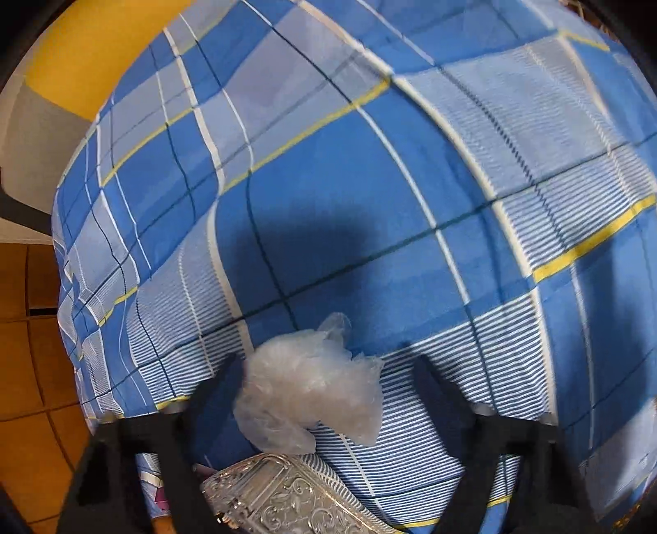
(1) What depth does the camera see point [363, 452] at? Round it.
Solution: About 5 inches.
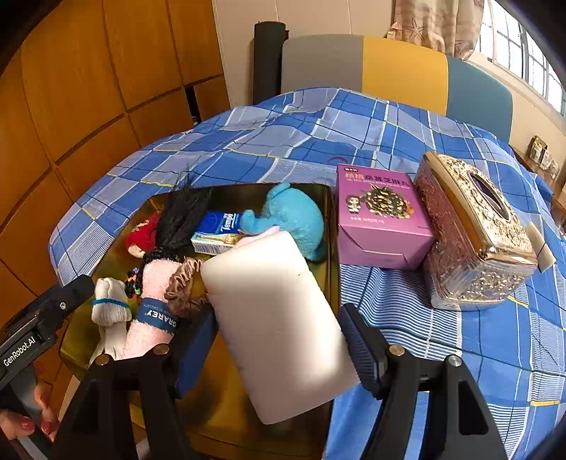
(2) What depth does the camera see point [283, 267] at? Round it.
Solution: About 5 inches.
